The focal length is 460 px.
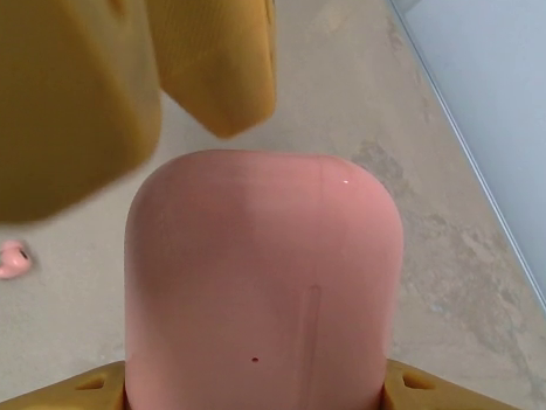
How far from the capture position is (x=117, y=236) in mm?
308

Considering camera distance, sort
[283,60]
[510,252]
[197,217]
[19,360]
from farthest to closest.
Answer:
[510,252] > [283,60] > [19,360] > [197,217]

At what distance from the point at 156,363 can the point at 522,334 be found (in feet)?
1.703

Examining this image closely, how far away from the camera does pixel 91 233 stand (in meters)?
0.300

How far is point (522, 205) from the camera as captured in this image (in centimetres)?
61.8

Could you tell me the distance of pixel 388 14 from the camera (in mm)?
590

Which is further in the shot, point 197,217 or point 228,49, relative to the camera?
point 228,49

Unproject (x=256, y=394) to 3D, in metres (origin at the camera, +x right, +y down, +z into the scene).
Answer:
(-0.003, 0.029, 0.070)

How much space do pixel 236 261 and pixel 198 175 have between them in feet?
0.046

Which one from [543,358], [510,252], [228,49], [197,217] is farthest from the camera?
[510,252]

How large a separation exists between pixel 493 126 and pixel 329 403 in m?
0.640

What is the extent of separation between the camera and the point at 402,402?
7.4 cm

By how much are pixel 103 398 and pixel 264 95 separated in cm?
7.3

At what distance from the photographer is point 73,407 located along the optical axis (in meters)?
0.070

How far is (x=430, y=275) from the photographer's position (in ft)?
1.484

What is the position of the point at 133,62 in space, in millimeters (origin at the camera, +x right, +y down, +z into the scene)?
(-15, -16, 51)

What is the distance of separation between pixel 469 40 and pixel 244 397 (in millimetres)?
670

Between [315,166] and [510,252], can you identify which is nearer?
[315,166]

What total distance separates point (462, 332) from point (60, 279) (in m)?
0.364

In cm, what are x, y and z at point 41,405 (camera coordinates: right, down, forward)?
(-3.7, 3.2, 7.0)

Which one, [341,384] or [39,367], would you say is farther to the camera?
[39,367]

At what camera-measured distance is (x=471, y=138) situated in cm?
65.6

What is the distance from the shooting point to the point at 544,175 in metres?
0.591
